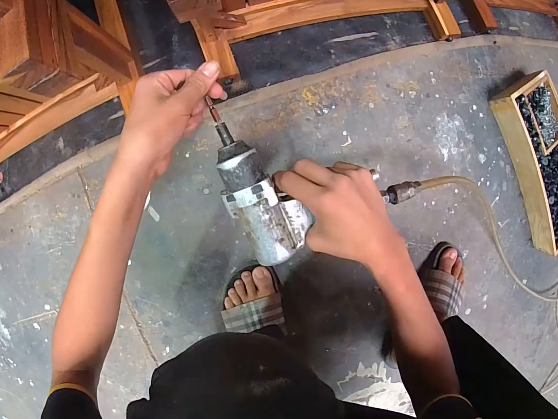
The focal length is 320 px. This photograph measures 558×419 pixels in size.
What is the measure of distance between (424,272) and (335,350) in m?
0.233

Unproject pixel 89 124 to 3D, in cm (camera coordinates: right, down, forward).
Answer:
(-35.0, -17.0, 51.0)

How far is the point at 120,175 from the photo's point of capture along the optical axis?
0.243 meters

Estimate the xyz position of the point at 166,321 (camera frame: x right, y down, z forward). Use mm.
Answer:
(-214, 219, 565)

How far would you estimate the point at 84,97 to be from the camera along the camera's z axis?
0.481m

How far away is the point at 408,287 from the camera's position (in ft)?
1.022

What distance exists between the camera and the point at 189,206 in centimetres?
54.7

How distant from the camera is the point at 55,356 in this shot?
251 millimetres

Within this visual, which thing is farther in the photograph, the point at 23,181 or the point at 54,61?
the point at 23,181

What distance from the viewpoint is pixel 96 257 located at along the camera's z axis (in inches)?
9.86

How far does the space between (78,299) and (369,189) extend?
30.6 centimetres

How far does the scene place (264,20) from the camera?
0.489m

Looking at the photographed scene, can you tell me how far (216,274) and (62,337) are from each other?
1.087 ft

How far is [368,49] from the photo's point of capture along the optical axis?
0.530m

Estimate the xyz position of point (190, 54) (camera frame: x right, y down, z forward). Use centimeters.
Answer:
(-14.5, -28.0, 50.6)

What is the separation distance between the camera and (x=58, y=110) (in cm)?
48.0

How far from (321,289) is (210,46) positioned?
1.532 ft

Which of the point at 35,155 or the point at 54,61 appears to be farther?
the point at 35,155

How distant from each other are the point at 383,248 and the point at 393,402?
547 mm

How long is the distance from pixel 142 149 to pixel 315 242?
190 mm

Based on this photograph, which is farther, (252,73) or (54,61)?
(252,73)
